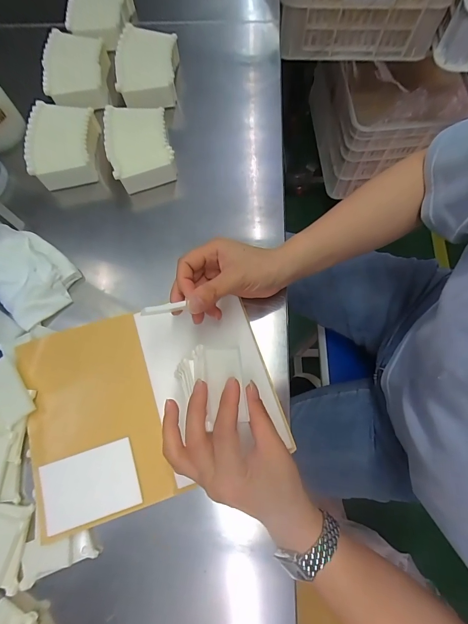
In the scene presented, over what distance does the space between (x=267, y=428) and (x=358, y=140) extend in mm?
895

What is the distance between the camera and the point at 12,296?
40.3 cm

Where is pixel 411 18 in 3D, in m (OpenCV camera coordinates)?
(0.338, -0.556, 0.641)

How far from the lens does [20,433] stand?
0.351 m

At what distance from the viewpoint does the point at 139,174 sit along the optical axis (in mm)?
434

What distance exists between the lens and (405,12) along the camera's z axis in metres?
0.630

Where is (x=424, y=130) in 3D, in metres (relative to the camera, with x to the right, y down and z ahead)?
(0.509, -0.480, 0.882)

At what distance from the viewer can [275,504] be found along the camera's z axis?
0.858 feet

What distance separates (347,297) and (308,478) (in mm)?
294

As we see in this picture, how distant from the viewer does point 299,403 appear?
574mm

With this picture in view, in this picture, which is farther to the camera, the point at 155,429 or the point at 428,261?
the point at 428,261

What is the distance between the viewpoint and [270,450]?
0.898 ft

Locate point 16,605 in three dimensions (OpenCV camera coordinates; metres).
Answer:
(-0.212, 0.288, 0.303)

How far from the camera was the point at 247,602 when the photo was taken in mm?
303

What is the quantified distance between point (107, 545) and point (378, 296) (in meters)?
0.476

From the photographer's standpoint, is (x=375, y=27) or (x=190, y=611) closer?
(x=190, y=611)

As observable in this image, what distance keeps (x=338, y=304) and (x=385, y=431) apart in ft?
0.700

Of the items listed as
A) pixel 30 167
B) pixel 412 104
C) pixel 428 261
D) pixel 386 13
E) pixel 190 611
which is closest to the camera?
pixel 190 611

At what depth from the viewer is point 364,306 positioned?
0.518 meters

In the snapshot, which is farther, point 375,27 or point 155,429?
point 375,27

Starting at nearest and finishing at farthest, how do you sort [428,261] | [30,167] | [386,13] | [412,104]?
[30,167] → [428,261] → [386,13] → [412,104]

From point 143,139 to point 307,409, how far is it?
484 millimetres

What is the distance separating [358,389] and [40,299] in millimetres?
501
